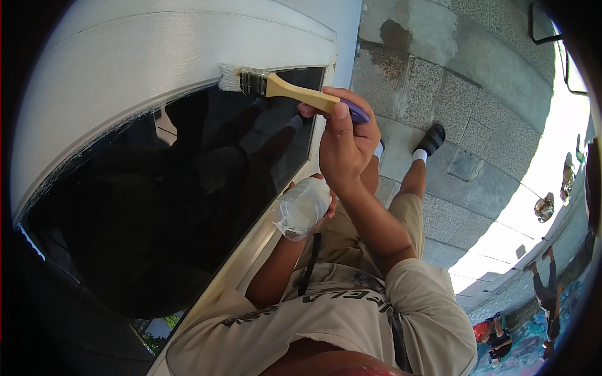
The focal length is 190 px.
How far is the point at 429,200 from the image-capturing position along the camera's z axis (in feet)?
3.847

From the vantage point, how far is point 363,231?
0.337 m

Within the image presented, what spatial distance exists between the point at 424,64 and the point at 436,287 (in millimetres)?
1055

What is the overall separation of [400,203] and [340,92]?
54.0cm

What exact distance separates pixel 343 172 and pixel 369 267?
35.1 cm

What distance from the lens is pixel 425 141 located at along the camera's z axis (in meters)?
0.911

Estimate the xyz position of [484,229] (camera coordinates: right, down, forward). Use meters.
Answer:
(1.484, 0.362, 1.060)

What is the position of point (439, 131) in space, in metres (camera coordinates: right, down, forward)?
(0.759, -0.312, 0.874)

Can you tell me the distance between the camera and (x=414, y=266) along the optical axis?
281 mm

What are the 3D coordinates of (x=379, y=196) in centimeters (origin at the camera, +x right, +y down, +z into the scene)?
(52.9, 7.5, 131.8)

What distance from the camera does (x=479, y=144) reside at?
0.796m

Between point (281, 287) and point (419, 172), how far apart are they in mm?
778

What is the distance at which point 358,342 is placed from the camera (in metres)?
0.152

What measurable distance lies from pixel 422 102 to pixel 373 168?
503mm

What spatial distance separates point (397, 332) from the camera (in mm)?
168

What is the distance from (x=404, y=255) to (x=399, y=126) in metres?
0.869

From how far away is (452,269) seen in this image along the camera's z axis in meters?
1.443

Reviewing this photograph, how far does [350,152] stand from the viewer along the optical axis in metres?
0.198
